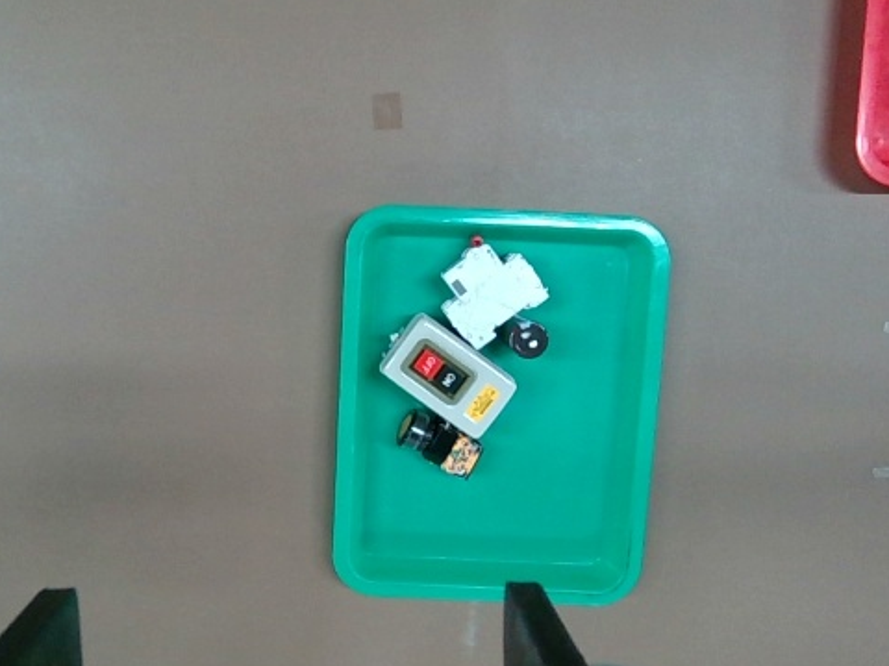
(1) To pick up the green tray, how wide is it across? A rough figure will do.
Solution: 27 centimeters
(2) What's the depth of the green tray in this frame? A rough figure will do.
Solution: 63 centimeters
